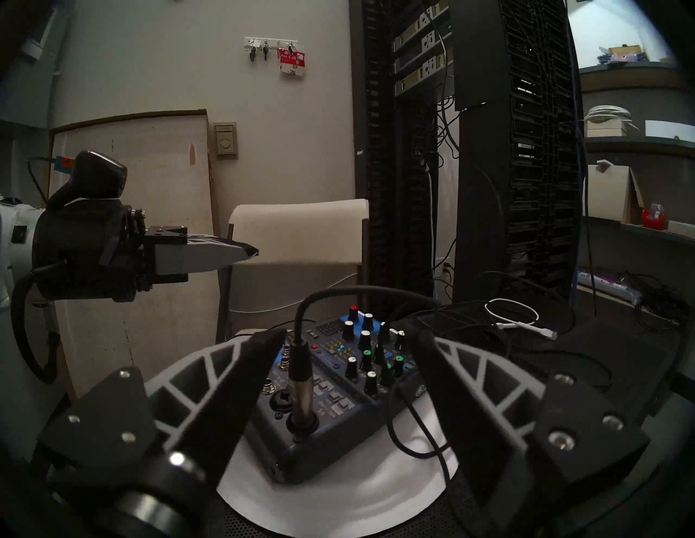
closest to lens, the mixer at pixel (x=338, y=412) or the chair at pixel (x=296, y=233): the mixer
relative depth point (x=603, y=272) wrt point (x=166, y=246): 98 centimeters
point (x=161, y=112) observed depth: 82 centimeters
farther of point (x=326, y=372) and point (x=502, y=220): point (x=502, y=220)
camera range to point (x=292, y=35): 97 centimeters
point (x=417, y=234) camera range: 122 centimeters
